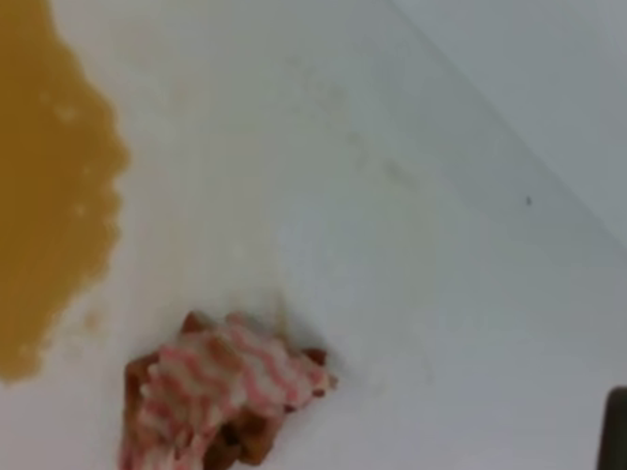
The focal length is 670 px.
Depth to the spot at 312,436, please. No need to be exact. About 0.45 m.
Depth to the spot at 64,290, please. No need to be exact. About 0.45 m.
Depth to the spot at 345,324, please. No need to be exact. About 0.50 m.
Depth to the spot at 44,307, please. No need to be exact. About 0.44 m.
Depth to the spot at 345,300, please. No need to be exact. About 0.50 m.
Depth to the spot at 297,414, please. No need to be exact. About 0.46 m.
